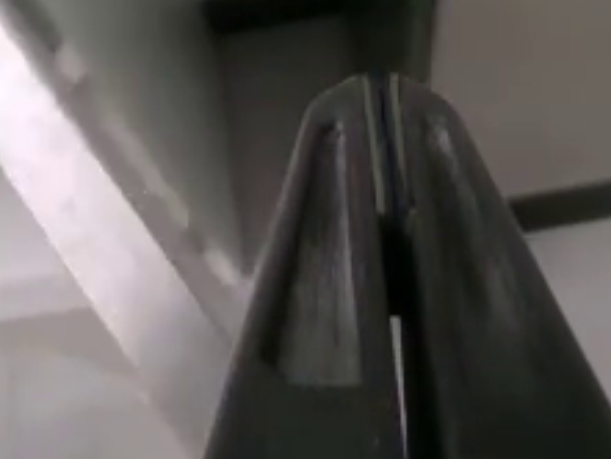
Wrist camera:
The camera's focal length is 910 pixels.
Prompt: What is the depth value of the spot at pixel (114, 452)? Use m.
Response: 1.007m

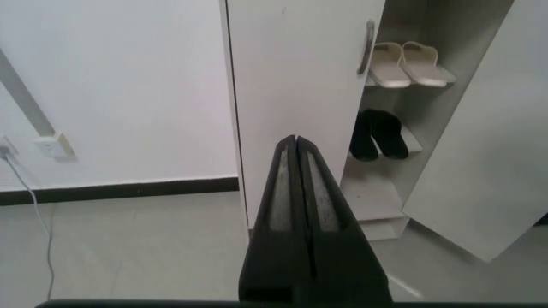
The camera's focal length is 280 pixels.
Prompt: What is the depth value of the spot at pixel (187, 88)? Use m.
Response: 0.879m

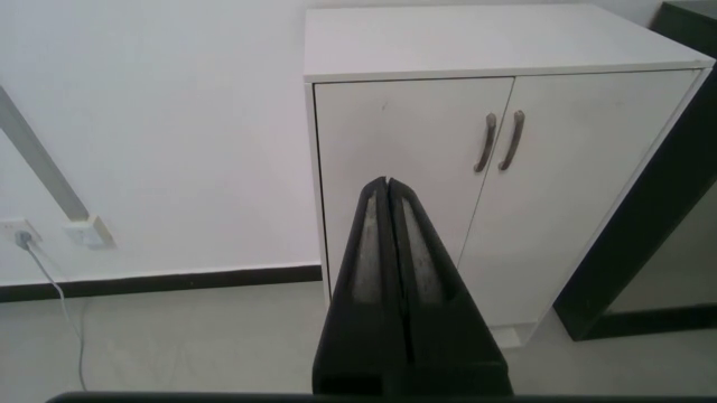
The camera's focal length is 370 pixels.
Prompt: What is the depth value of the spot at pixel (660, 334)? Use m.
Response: 1.144m

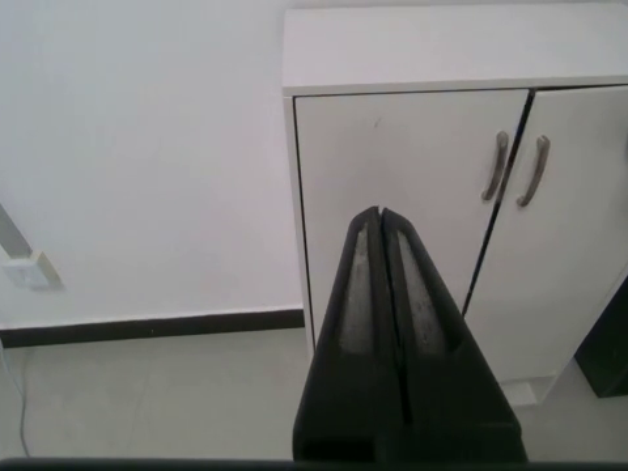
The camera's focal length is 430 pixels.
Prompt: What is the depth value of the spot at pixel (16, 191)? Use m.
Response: 0.911m

